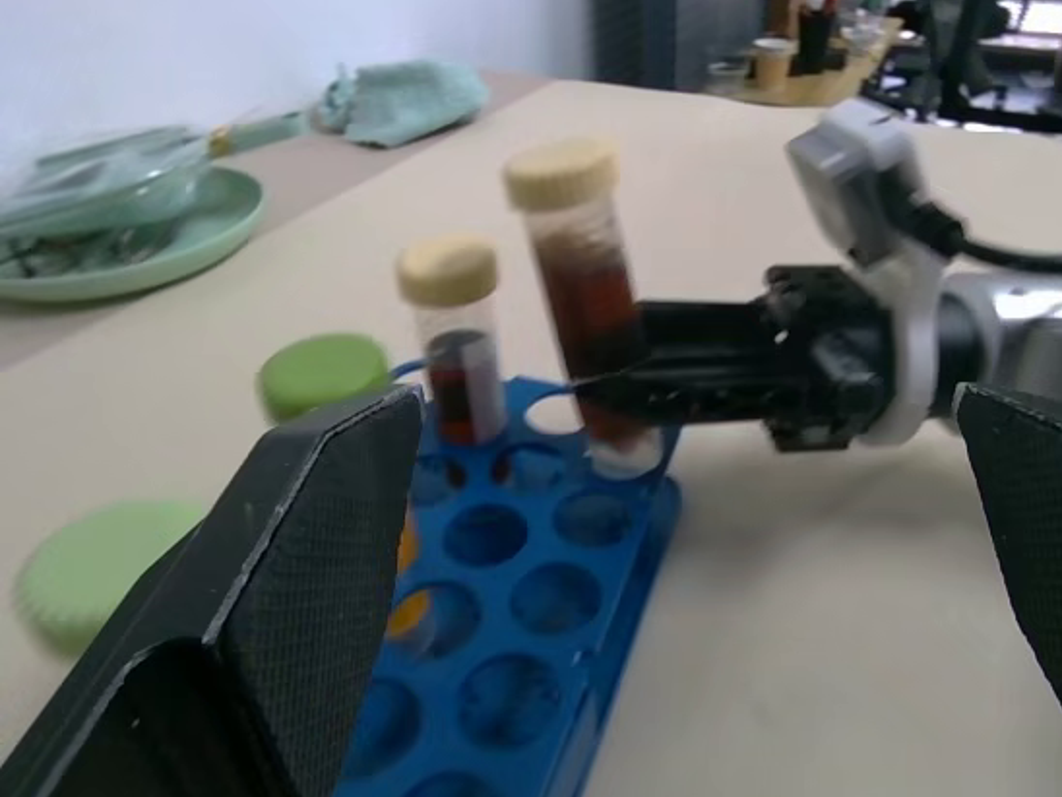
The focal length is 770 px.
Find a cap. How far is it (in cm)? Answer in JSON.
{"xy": [553, 177], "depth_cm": 21.0}
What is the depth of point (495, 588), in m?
0.230
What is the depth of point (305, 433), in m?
0.075
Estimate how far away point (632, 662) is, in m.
0.259
